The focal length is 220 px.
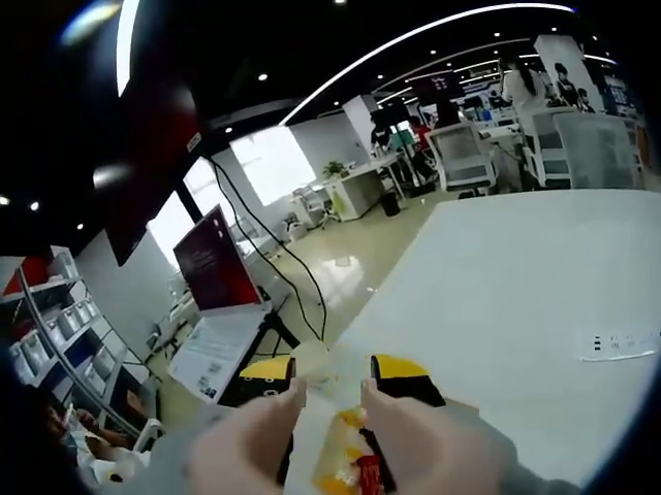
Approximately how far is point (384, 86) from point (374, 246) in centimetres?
487.9

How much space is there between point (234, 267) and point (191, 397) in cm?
205.9

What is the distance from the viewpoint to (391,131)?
3293 millimetres

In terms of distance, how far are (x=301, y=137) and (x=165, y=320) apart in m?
4.850

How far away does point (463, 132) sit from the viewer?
1296 mm

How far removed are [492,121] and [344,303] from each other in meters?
5.416

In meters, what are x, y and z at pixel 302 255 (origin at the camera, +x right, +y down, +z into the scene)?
(-0.516, -0.002, 3.516)

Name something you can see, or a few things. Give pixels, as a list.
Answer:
- yellow-and-red packet (339, 469)

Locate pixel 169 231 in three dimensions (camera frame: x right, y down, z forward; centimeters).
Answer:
(-301.7, -44.0, 317.6)

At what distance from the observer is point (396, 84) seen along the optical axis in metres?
4.355

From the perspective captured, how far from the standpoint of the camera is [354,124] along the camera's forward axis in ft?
16.685

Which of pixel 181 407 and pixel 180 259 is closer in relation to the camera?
pixel 180 259

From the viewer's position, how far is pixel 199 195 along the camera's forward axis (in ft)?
11.720

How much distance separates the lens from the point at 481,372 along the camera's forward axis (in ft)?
0.730

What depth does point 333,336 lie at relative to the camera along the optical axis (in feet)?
5.230

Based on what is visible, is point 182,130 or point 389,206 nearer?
point 182,130

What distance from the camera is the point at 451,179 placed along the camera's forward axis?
1.626 meters

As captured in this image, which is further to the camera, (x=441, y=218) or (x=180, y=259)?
(x=441, y=218)
